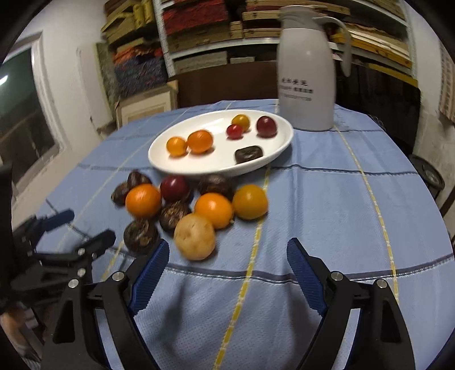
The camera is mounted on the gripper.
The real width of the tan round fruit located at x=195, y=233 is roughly 3.7 centimetres.
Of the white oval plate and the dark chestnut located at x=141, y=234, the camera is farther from the white oval plate.
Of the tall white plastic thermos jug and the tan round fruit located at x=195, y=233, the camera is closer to the tan round fruit.
